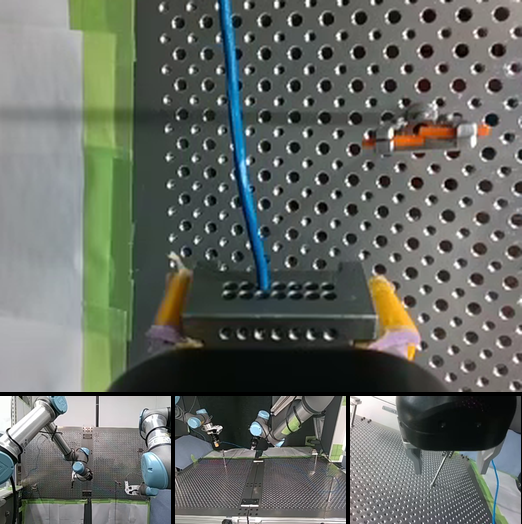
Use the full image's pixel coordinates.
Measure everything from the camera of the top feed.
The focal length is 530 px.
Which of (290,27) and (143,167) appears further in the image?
(143,167)

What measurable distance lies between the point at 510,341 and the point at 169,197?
0.250 metres

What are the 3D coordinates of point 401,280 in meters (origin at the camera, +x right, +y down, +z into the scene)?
(0.093, 0.056, 0.347)

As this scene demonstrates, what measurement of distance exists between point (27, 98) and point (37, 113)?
0.044ft

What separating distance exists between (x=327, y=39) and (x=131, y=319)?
9.99 inches

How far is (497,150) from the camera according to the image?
316mm

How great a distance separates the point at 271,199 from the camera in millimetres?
362

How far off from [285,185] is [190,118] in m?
0.081

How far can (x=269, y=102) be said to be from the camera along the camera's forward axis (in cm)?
35.1

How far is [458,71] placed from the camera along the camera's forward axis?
315 mm

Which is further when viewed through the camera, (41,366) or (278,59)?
(41,366)

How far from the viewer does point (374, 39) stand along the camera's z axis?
1.079 feet

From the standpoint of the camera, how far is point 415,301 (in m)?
0.349

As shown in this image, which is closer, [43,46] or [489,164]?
[489,164]

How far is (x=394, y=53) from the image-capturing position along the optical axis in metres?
0.327

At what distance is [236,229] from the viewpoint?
14.87 inches

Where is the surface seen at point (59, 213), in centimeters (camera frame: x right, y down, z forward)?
(-15.8, 1.4, 41.9)

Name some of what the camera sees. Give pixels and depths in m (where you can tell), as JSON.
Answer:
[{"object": "orange clip", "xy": [424, 134], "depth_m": 0.173}, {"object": "blue cable", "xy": [243, 153]}]
